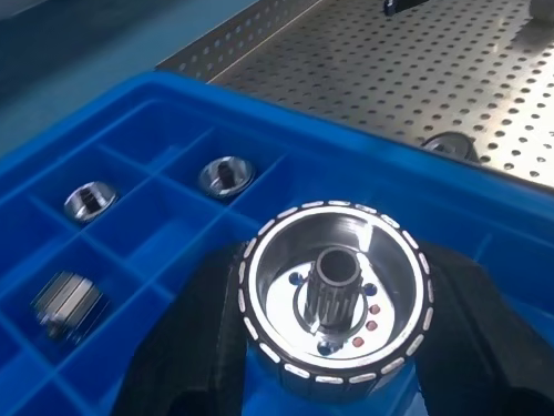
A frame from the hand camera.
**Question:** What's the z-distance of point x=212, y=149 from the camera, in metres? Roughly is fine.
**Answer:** 0.27 metres, roughly.

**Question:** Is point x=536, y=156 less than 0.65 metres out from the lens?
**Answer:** Yep

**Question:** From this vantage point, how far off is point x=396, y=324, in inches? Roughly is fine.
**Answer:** 3 inches.

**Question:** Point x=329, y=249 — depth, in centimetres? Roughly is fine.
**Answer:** Maybe 8 centimetres.

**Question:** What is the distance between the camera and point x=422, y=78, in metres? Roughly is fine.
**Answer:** Depth: 0.36 metres.

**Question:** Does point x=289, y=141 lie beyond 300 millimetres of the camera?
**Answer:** Nope

